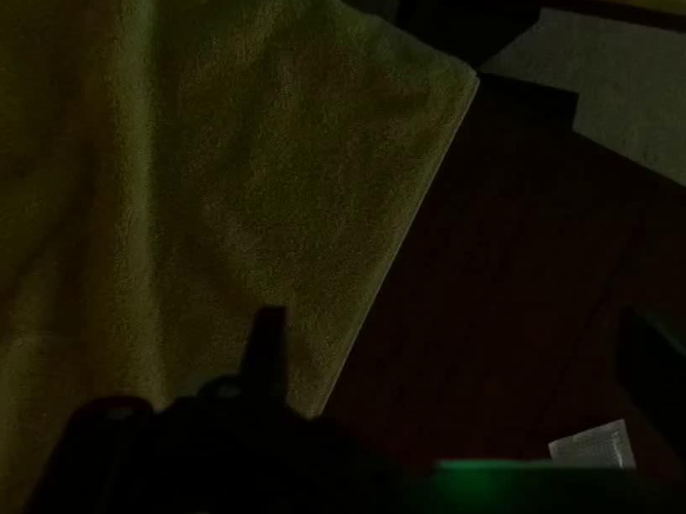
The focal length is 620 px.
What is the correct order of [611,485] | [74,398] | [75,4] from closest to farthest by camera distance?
[611,485], [75,4], [74,398]

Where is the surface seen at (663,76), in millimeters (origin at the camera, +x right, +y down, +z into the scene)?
(641, -362, 1232)

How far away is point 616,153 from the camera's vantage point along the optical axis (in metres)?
0.470

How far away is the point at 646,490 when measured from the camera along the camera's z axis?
0.302 ft

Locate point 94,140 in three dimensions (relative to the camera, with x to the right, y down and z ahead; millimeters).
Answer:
(-178, -84, 441)

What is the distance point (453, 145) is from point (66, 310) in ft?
1.023

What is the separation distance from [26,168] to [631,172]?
0.450 meters

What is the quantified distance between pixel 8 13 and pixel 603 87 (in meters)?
1.114

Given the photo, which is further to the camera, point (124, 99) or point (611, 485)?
point (124, 99)

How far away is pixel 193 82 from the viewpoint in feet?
1.454

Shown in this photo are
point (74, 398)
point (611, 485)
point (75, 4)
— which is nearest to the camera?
point (611, 485)

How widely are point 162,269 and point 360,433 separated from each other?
0.198 meters

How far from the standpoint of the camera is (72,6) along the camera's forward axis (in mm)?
430

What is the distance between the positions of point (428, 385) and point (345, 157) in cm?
18.7

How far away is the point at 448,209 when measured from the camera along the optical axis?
466 mm

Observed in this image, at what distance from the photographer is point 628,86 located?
1233 millimetres

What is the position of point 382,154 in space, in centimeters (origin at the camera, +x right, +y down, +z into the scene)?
(2.9, -7.6, 45.4)

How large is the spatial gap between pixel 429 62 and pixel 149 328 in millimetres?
284

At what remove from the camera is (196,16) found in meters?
0.437

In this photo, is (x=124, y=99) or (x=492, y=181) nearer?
(x=124, y=99)

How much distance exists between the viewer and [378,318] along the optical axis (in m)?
0.474

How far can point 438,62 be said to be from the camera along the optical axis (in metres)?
0.448
